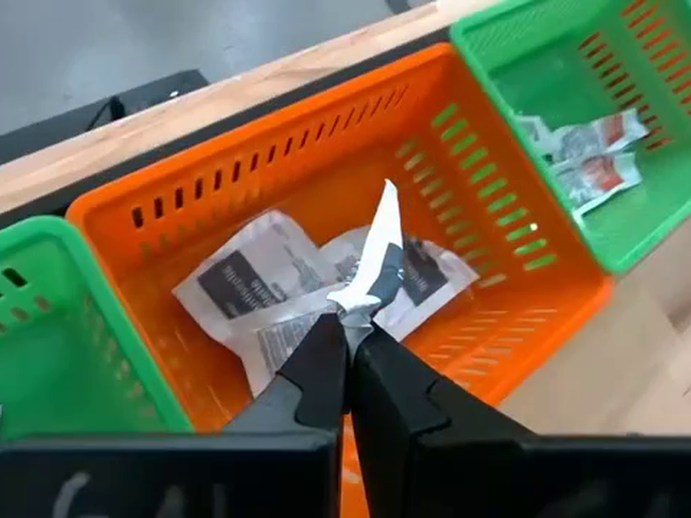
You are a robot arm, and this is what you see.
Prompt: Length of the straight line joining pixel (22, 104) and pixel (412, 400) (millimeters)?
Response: 1187 millimeters.

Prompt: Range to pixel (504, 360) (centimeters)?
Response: 16.3 centimeters.

